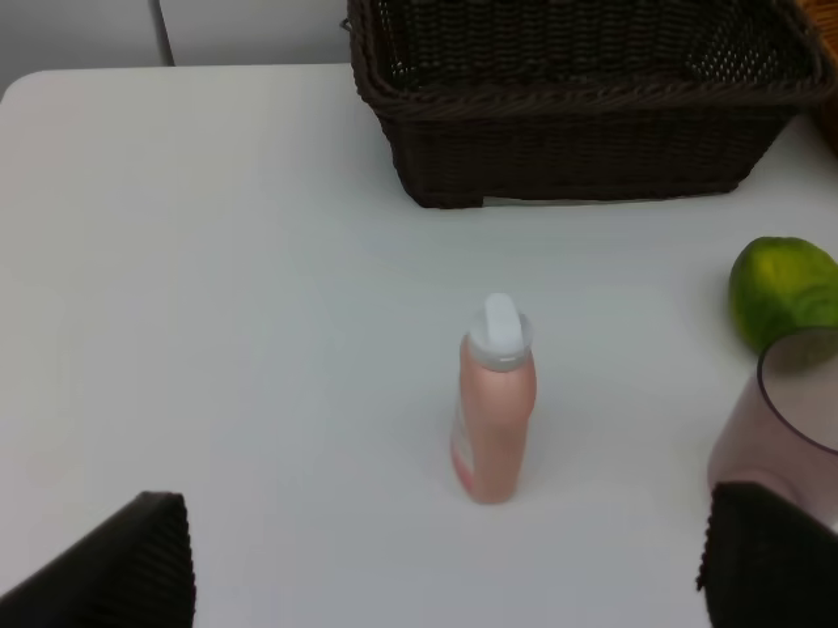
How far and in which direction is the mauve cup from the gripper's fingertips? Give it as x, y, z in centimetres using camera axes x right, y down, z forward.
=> [14.3, 2.1, 21.0]
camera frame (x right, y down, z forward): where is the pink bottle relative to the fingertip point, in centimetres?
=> [2.7, 0.7, 21.7]
